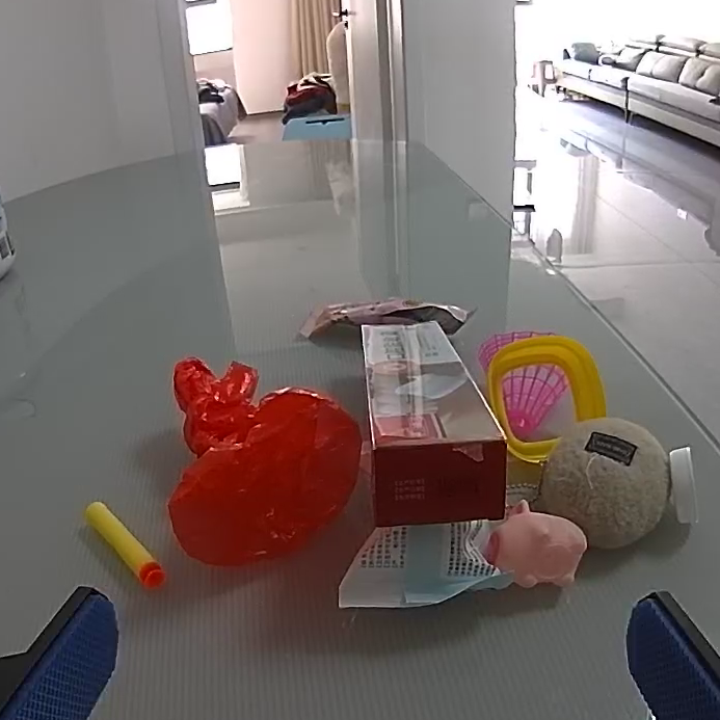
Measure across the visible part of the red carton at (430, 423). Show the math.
Actual size ≈ 5.1 cm
Endpoints: (370, 427), (493, 419)
Size in the image = √((493 − 370)² + (427 − 419)²) = 123 px
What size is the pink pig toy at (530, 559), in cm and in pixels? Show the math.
Actual size ≈ 3.5 cm
Endpoints: (519, 586), (549, 515)
Size in the image = √((549 − 519)² + (586 − 515)²) = 77 px
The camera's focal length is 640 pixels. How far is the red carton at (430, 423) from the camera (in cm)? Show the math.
Distance from the camera = focal length × actual size / size in the image = 640 × 5.1 / 123 = 26.5 cm
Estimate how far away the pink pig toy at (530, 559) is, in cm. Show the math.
Distance from the camera = focal length × actual size / size in the image = 640 × 3.5 / 77 = 29.1 cm
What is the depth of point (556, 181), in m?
3.447
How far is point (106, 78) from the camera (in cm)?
185.9
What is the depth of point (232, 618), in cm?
28.7
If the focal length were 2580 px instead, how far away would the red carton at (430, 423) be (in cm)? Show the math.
Distance from the camera = focal length × actual size / size in the image = 2580 × 5.1 / 123 = 107.0 cm
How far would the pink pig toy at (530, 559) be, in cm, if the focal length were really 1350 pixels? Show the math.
Distance from the camera = focal length × actual size / size in the image = 1350 × 3.5 / 77 = 61.4 cm
